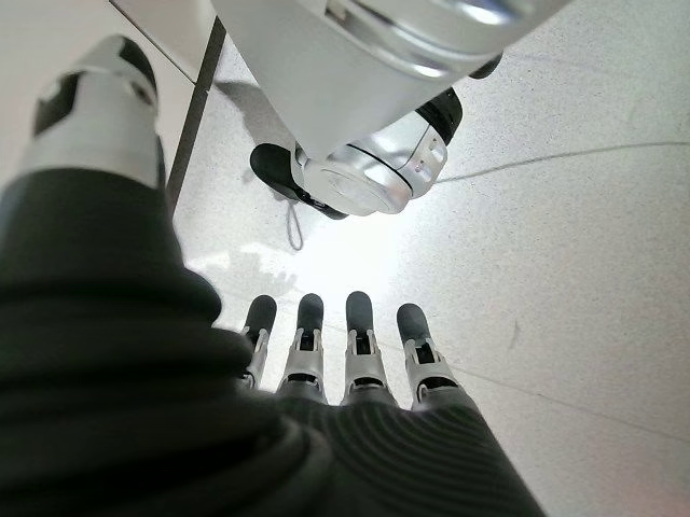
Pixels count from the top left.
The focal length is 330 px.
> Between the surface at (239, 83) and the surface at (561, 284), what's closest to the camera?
surface at (239, 83)
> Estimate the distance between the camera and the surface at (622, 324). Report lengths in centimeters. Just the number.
61
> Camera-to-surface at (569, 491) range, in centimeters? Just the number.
64
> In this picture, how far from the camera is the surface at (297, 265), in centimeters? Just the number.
56
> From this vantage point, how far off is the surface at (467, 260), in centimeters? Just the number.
58
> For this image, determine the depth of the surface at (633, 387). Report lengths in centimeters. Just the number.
62
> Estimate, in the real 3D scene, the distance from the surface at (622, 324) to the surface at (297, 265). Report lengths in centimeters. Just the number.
58
